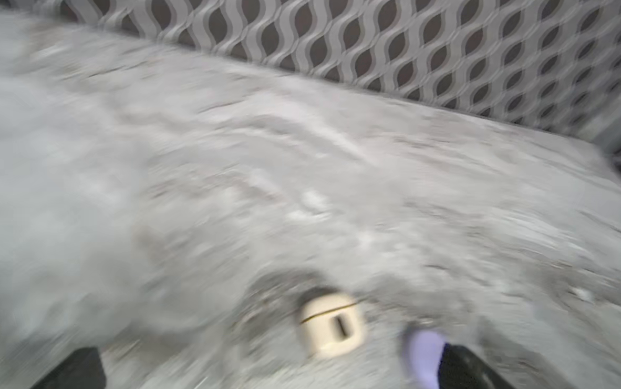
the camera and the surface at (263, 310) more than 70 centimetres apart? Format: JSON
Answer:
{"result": false}
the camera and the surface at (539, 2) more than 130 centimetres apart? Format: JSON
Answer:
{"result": false}
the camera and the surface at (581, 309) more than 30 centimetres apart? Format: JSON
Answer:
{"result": true}
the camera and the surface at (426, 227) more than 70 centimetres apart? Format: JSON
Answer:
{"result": false}
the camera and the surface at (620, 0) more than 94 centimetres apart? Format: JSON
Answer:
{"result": false}
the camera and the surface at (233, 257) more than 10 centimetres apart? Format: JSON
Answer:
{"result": true}
